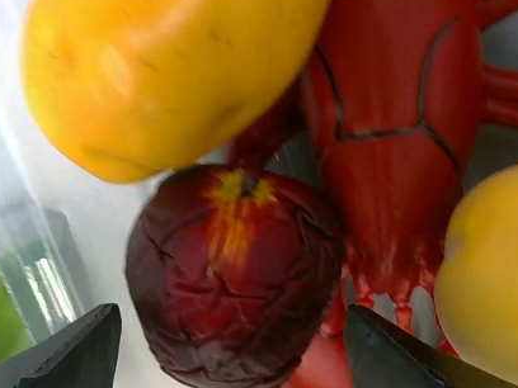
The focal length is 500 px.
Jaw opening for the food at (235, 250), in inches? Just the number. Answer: 2.3
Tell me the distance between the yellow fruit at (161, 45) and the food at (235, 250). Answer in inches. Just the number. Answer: 2.0
